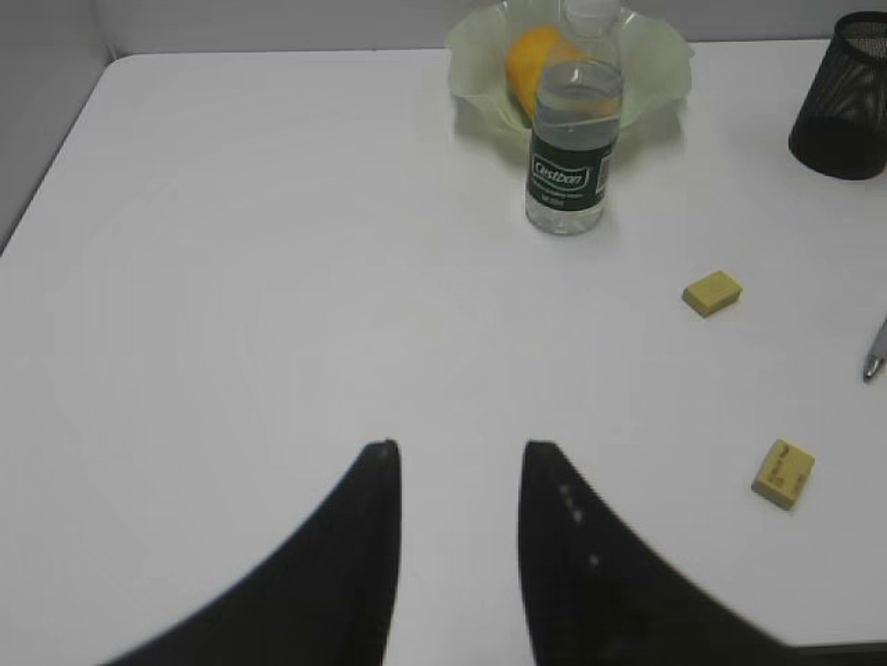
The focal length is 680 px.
how much further does the gripper need to advance to be level with the yellow eraser near (780, 479)
[1] 10cm
[2] 21cm
-> [2]
Which way to the yellow eraser near (780, 479) from the tool tip, left or right?
[1] left
[2] right
-> [2]
With 10cm more along my pointing direction, would I still be short of the bottle near (580, 82)?
[1] No
[2] Yes
-> [2]
In the end effector frame, what up/down move lines me up with the bottle near (580, 82)?
[1] up 5cm
[2] down 5cm
-> [1]
is the bottle near (580, 82) on the gripper's right side
[1] Yes
[2] No
-> [1]
